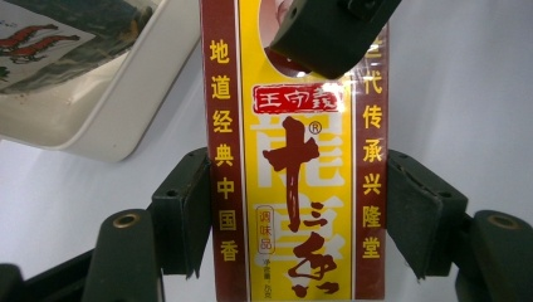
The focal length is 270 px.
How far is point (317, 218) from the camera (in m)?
0.079
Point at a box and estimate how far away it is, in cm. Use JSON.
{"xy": [297, 125], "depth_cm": 7.7}
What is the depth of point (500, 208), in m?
0.121
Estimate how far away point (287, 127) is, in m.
0.078
